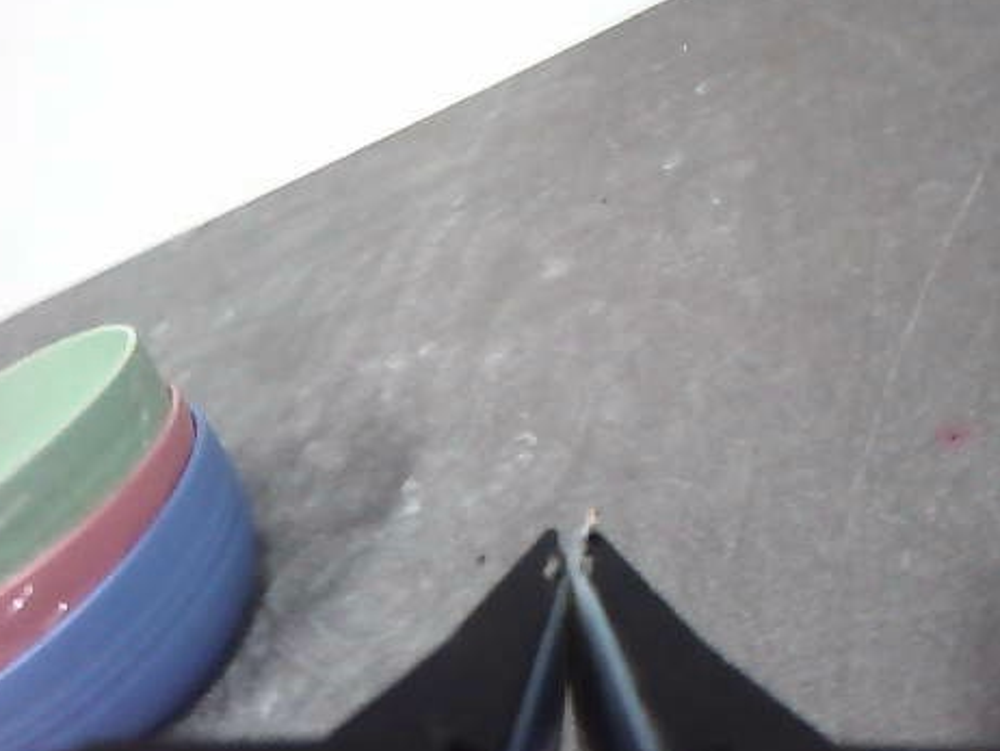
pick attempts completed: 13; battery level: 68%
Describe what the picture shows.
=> A stack of green, red and blue bowls sits at the left on a worn grey surface, with the dark tips of a gripper at the bottom.
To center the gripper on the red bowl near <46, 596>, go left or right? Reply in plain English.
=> Hmm, left.
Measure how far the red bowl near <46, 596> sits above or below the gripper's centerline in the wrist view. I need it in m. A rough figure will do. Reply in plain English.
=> 0.09 m down.
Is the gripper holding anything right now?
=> No, the gripper's jaws are closed with no object held between them.
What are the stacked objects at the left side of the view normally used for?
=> Holding or serving food
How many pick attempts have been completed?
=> 13 pick attempts have been completed.
